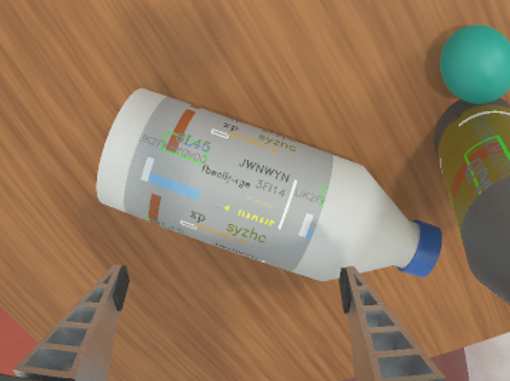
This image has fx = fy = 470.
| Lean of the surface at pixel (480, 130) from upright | 0 deg |
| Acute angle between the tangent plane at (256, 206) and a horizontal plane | 26 deg |
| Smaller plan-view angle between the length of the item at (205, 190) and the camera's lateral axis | 16 deg |
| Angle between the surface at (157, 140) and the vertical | 40 deg |
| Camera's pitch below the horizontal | 55 deg |
